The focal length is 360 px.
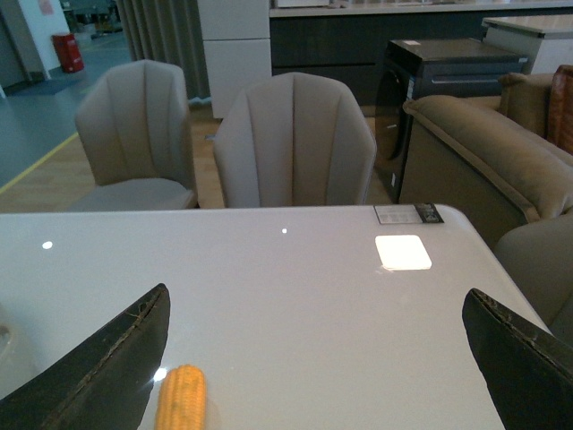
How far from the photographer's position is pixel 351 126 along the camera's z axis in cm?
104.0

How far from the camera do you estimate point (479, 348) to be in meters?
0.09

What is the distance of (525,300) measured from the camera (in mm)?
578

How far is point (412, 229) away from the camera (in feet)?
2.47

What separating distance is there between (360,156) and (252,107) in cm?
35.1

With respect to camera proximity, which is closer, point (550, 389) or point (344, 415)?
point (550, 389)

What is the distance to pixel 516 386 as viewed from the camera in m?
0.08

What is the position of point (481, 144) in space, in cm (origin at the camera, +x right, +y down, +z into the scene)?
(68.7, -26.4, 125.1)

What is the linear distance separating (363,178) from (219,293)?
0.64 metres

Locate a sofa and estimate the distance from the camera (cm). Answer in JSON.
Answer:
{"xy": [502, 153], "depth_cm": 115.6}

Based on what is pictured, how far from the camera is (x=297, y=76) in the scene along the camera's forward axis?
1.05 metres

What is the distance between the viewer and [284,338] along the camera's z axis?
0.52 metres

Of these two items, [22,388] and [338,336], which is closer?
[22,388]

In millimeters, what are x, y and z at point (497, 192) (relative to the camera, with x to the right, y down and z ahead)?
(691, -89, 1162)

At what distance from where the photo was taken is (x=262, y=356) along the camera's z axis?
19.32 inches

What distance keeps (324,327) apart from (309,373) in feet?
0.27

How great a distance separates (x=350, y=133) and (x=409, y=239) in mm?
438

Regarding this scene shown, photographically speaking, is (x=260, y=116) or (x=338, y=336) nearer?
(x=338, y=336)

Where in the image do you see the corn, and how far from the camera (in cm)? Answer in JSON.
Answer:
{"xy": [183, 399], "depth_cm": 35.1}
